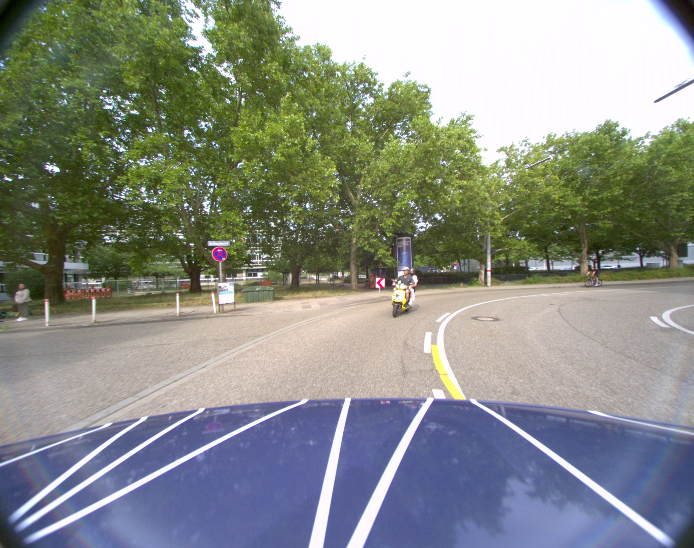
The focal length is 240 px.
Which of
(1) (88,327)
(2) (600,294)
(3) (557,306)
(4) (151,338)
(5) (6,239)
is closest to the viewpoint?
(4) (151,338)

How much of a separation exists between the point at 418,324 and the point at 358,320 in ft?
6.66

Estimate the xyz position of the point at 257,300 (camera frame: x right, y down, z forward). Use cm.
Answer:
(-500, 131, 1348)

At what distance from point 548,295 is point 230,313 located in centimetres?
1775

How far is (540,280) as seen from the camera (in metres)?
22.6

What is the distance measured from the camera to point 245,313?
34.6 ft

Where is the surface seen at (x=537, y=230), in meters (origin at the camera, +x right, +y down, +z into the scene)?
(22.83, -5.54, 29.40)

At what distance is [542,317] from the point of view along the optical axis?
8.09m

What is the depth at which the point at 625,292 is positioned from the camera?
1459cm

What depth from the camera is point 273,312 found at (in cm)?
1070

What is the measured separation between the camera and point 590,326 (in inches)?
270

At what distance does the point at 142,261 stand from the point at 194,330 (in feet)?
98.8

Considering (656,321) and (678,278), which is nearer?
(656,321)

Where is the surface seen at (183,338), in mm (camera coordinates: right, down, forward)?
(-4509, 1704, 6677)

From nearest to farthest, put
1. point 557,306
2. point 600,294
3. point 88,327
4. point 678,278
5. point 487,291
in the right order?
point 88,327
point 557,306
point 600,294
point 487,291
point 678,278

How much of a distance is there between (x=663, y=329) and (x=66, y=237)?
28660 millimetres

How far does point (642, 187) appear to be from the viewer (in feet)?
64.4

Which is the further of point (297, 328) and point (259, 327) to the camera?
point (259, 327)

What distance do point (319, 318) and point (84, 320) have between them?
10.2 meters

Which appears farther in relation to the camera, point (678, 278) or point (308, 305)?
point (678, 278)

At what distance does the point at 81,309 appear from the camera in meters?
13.6

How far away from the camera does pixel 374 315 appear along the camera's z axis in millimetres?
9427

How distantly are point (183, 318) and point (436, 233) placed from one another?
2001cm
